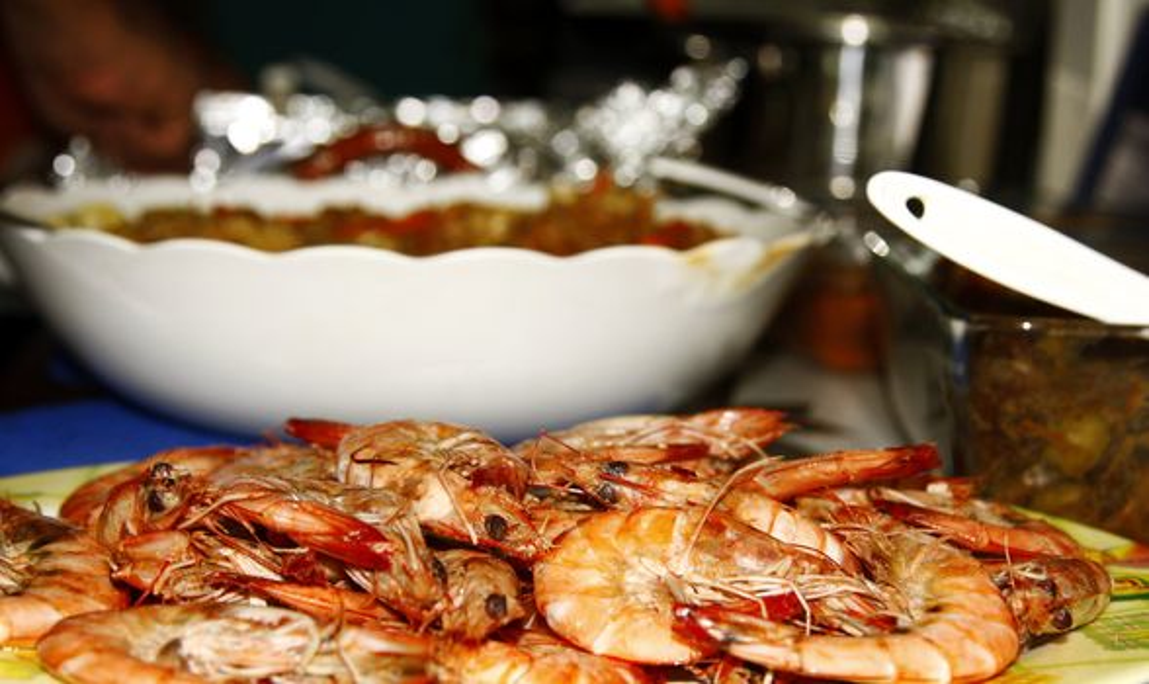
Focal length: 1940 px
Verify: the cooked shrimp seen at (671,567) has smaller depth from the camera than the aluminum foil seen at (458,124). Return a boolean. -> true
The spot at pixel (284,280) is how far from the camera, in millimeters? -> About 542 millimeters from the camera.
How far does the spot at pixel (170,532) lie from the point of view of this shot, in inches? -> I'd estimate 17.5 inches.
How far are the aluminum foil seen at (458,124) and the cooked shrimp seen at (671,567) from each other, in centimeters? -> 48.6 centimeters or so.
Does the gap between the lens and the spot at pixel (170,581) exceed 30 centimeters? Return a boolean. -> true
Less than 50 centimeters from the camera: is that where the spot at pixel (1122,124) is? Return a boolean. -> false
